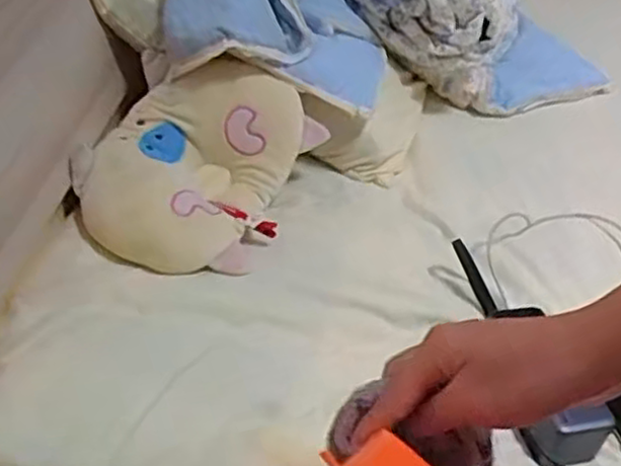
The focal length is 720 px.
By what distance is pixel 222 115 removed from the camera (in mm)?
728

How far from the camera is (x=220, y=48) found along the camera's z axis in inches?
27.91

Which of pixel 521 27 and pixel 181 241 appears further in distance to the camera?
pixel 521 27

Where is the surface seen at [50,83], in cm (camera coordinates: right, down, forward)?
(-23.7, -13.6, 66.5)

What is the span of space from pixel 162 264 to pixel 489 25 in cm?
47.9

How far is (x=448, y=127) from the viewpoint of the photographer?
0.916 metres

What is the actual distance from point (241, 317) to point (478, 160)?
0.404 meters

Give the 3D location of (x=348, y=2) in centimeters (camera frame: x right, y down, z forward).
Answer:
(4.6, -27.6, 86.2)

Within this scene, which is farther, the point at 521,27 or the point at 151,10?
the point at 521,27

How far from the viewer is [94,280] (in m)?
0.642

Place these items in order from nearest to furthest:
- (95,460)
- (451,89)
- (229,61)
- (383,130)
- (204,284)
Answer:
(95,460), (204,284), (229,61), (383,130), (451,89)

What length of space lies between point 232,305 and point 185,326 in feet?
0.160

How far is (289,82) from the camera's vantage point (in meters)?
0.740

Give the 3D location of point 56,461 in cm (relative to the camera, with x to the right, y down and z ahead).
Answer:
(-17.1, 15.3, 48.9)

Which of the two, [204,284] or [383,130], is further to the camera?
[383,130]

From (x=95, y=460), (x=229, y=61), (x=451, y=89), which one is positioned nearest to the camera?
(x=95, y=460)

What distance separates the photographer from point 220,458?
19.86 inches

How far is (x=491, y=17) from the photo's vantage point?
2.762 feet

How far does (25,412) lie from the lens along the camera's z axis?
1.688 ft

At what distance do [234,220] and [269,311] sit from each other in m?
0.109

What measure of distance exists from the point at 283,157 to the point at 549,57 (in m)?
0.501

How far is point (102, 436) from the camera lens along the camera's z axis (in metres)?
0.505

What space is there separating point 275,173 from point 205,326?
7.86 inches
